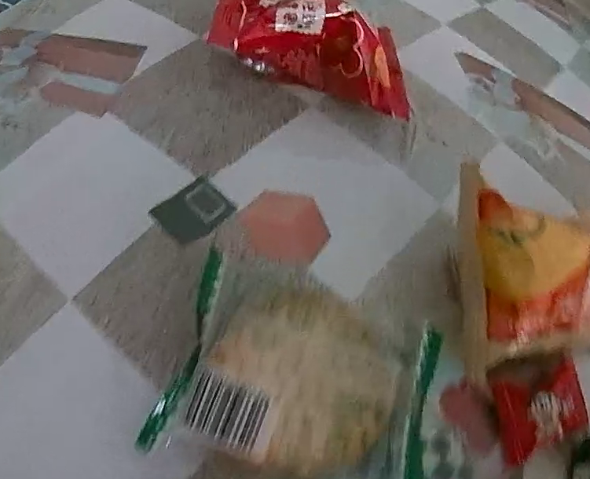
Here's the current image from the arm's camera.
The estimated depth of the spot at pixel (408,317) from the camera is 16 cm.
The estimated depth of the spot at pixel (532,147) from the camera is 22 cm.
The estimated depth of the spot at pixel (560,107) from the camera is 24 cm.
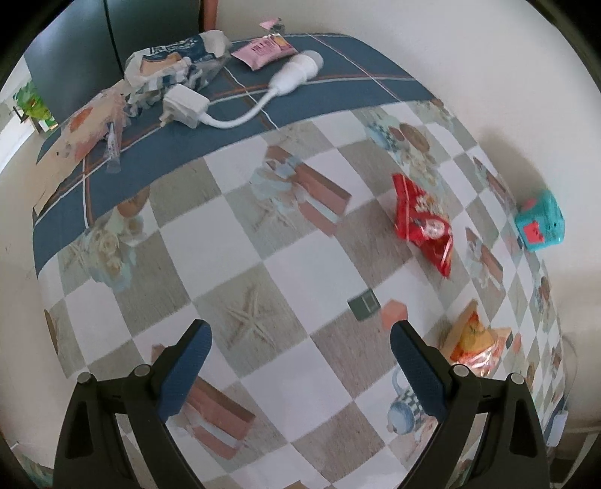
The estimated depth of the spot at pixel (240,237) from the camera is 17 cm.
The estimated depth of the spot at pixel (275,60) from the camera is 25 cm.
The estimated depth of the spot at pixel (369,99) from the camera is 26 cm.
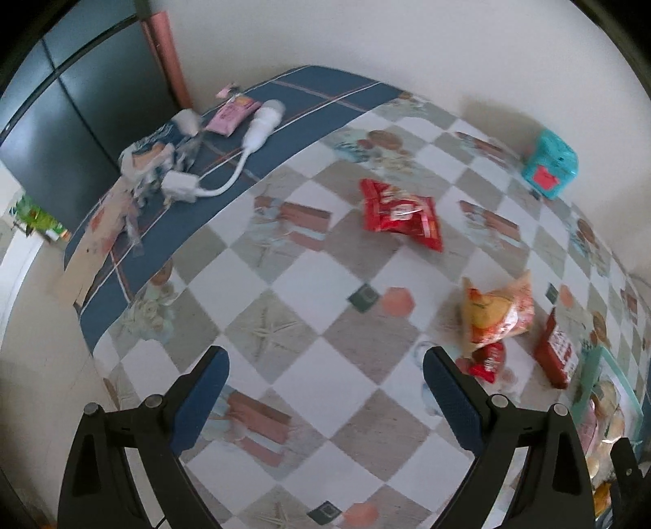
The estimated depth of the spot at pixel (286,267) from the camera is 24 cm.
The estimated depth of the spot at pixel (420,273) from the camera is 23 cm.
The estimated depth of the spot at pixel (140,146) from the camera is 29 cm.
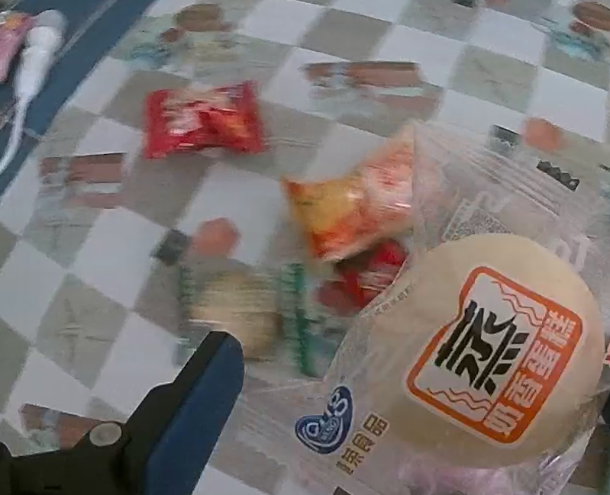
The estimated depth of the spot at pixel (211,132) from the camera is 31 cm.
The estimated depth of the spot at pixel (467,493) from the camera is 9 cm.
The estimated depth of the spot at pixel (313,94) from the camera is 35 cm.
